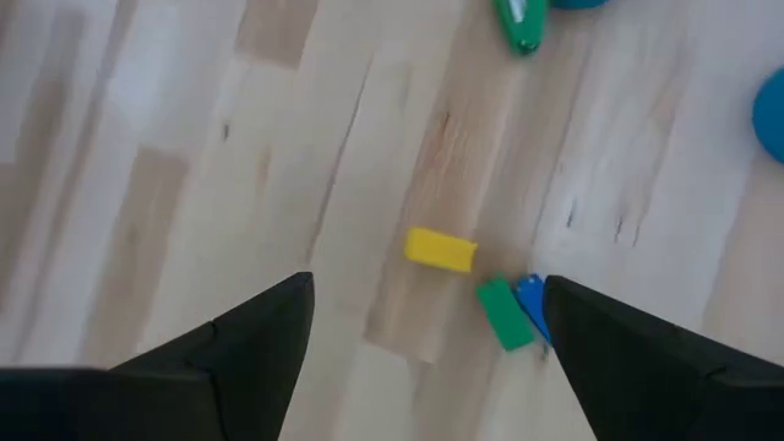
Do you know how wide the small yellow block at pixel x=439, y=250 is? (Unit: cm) 1.7 cm
